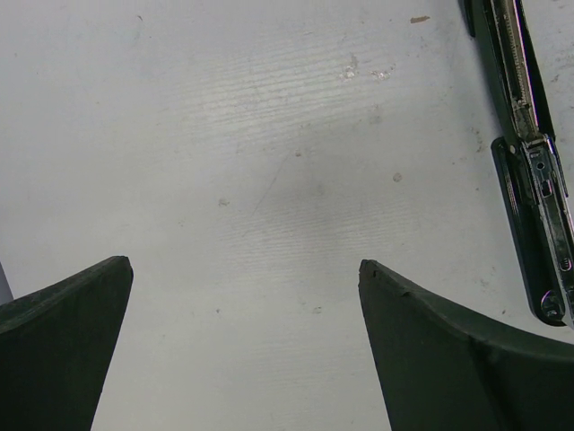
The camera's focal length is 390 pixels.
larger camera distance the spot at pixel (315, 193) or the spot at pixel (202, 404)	The spot at pixel (202, 404).
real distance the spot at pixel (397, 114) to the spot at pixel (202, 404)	31.2 cm.
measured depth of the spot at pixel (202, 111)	30.1 cm.
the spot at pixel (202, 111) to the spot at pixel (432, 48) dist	17.3 cm.
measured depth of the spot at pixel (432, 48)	27.9 cm.
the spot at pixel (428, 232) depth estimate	31.0 cm.
